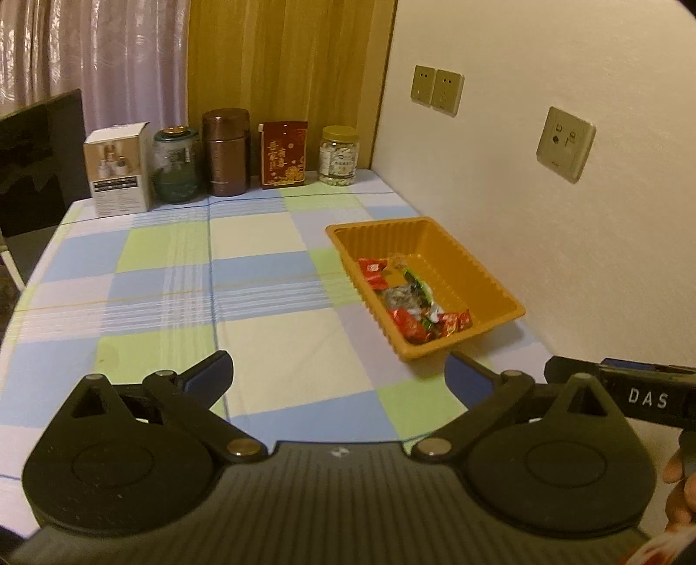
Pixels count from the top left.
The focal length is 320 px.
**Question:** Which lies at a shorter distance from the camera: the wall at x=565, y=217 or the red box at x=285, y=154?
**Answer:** the wall

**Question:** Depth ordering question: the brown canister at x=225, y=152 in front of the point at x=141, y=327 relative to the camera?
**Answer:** no

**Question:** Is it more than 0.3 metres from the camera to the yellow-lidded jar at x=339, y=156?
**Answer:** yes

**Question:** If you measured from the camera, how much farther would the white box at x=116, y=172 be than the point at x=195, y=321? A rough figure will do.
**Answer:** 0.12 metres

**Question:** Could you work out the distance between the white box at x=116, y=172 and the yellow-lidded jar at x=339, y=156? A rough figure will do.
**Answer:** 0.51 metres

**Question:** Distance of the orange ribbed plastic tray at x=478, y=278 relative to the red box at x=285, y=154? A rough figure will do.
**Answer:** 0.50 metres

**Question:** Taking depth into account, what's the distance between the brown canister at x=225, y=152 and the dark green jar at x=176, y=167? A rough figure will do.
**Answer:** 0.11 metres

